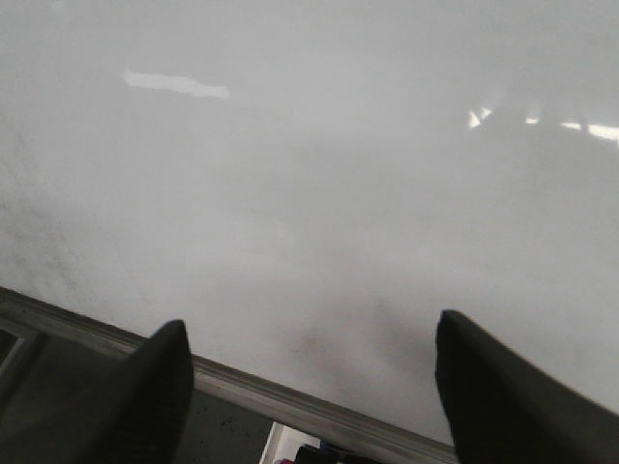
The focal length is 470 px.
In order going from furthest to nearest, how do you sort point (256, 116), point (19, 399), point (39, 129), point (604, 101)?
point (19, 399) > point (39, 129) > point (256, 116) > point (604, 101)

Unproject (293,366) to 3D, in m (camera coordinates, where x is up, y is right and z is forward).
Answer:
(-0.071, -0.010, 0.232)

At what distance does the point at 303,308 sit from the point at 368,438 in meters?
0.066

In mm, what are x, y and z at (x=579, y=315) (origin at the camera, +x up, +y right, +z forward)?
(-34, 97, 174)

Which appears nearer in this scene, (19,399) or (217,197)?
(217,197)

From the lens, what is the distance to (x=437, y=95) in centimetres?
17.0

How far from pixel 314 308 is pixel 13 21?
0.678 ft

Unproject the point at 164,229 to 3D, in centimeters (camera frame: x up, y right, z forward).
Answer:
(-0.4, -7.4, 23.7)

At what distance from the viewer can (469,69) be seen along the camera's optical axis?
16.3 cm

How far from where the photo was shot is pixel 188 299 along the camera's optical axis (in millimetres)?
244

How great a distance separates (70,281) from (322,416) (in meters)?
0.165

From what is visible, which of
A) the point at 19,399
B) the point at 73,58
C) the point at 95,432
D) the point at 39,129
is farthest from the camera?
the point at 19,399

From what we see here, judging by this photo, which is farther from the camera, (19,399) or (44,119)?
(19,399)

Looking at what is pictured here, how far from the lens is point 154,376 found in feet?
0.291

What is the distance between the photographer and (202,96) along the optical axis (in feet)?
0.678

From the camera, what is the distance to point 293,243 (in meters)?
0.211

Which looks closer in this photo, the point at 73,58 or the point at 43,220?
the point at 73,58

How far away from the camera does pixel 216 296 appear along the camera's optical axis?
0.776 feet

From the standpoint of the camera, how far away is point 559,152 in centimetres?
16.1

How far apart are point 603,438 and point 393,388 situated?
0.526 feet

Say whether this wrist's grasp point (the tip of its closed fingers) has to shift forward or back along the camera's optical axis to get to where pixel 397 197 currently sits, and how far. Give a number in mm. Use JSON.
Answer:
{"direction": "forward", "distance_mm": 69}

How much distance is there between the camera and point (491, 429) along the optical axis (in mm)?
85

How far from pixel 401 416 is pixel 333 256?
3.17 inches

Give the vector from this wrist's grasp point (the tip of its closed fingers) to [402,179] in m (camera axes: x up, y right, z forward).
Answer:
(0.048, 0.034, 0.066)

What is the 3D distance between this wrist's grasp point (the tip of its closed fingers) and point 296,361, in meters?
0.120

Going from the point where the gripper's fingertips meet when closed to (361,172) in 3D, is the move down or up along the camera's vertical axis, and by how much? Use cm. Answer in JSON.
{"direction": "up", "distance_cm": 5.2}

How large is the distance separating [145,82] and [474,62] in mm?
142
